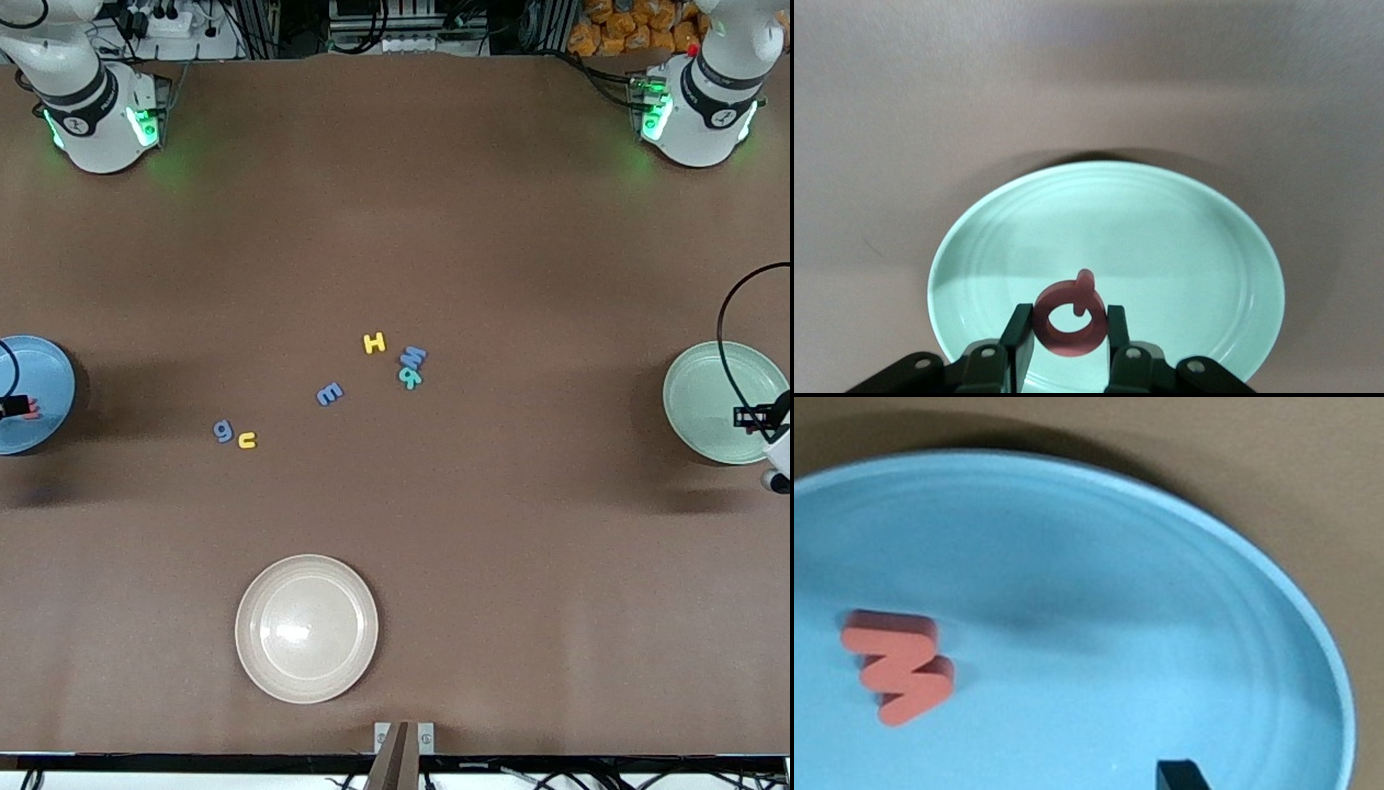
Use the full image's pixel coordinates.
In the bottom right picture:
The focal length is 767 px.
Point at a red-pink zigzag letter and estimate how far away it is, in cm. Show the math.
Pixel: (899, 664)
Edges: (878, 613), (928, 712)
Apparent size = √((928 - 878)² + (712 - 613)²) = 111 px
Actual size ≈ 3.2 cm
Distance = focal length × actual size / apparent size = 767 × 3.2 / 111 = 22.1 cm
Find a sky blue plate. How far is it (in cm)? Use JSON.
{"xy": [1177, 613], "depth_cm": 19.7}
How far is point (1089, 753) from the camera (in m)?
0.22
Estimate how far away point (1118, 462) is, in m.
0.18
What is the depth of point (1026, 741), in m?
0.22
